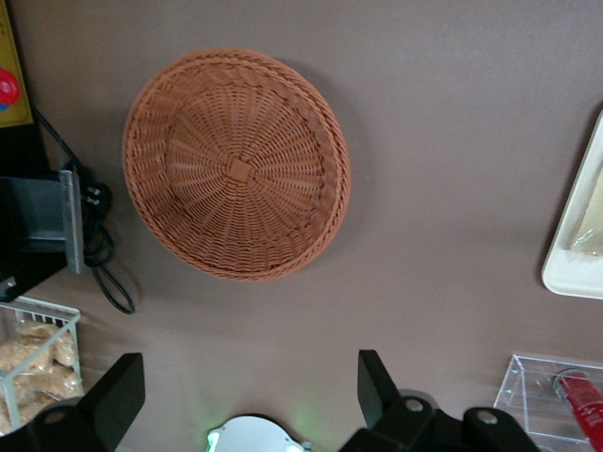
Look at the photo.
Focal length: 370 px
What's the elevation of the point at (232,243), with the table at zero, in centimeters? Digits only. 1.7
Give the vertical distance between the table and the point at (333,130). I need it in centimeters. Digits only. 5.6
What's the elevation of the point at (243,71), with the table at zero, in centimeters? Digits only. 3.7
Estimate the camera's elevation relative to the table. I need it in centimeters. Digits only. 48.0
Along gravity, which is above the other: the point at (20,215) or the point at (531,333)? point at (20,215)
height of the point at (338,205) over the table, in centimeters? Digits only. 5.7
